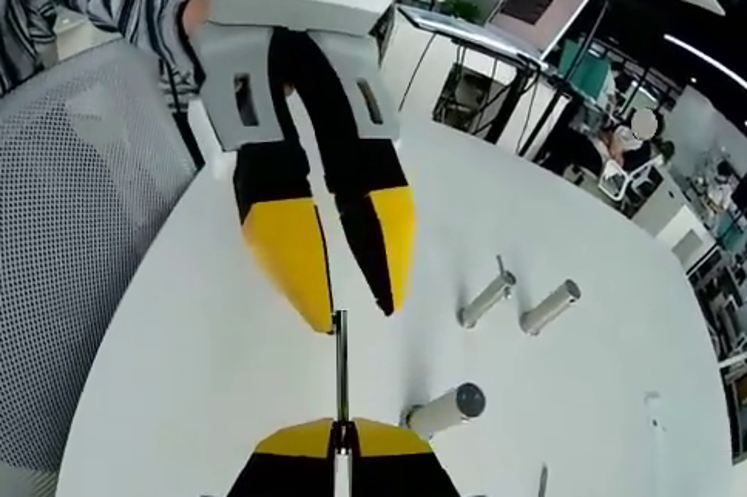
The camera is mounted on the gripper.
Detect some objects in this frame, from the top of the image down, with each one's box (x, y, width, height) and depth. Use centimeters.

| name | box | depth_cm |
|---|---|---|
| white desk | [381, 8, 189, 151] | 151.7 |
| silver metal cylinder | [457, 256, 60, 73] | 20.7 |
| silver metal cylinder | [520, 279, 62, 56] | 25.4 |
| silver metal cylinder | [403, 383, 83, 57] | 14.6 |

